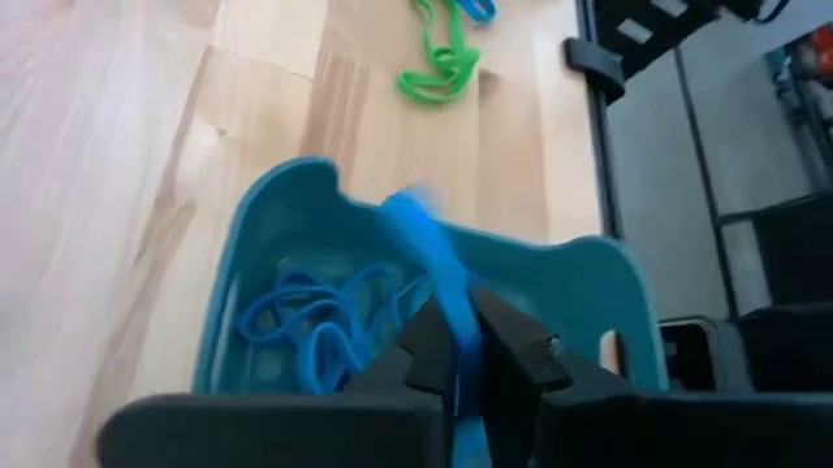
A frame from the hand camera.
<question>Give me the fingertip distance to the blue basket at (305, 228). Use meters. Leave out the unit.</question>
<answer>0.068</answer>
